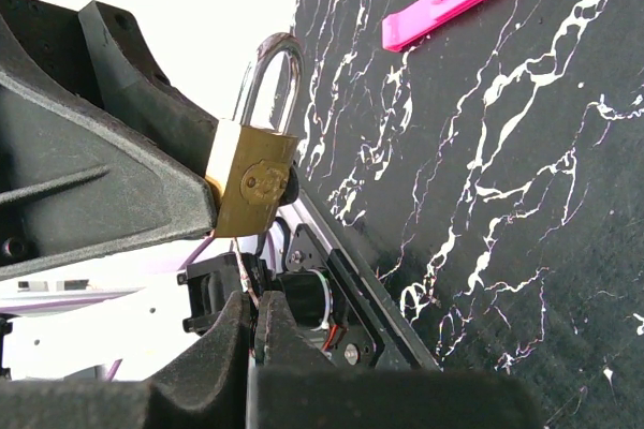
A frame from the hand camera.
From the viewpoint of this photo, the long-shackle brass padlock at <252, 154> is 12.6 centimetres away.
